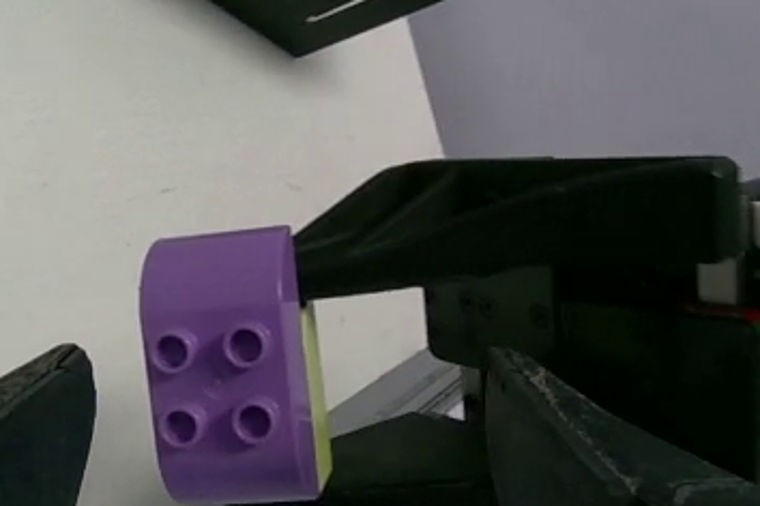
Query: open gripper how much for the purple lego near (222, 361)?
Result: around 3.4 cm
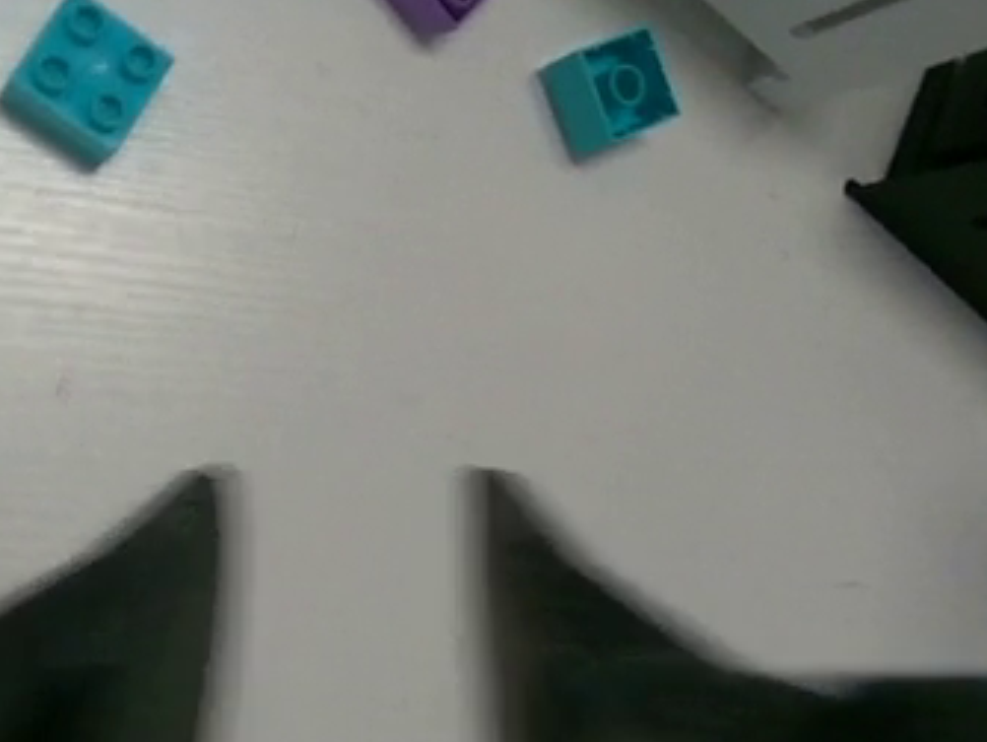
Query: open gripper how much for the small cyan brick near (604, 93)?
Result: around 3.9 cm
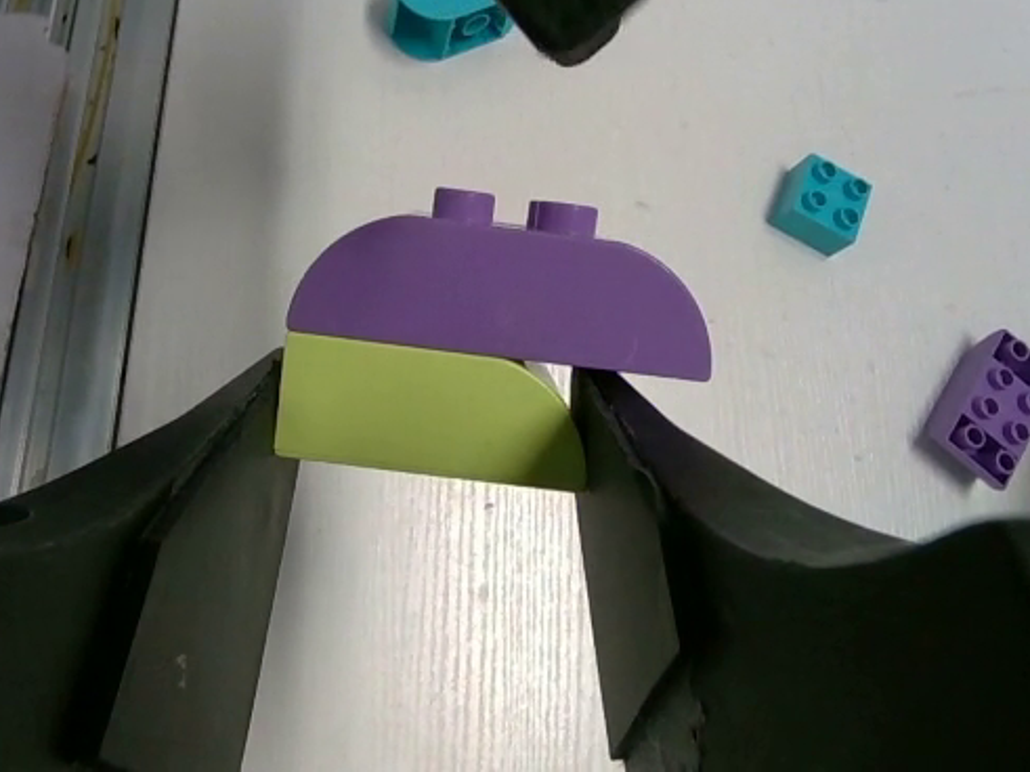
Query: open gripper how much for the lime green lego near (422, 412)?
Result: around 1.9 cm
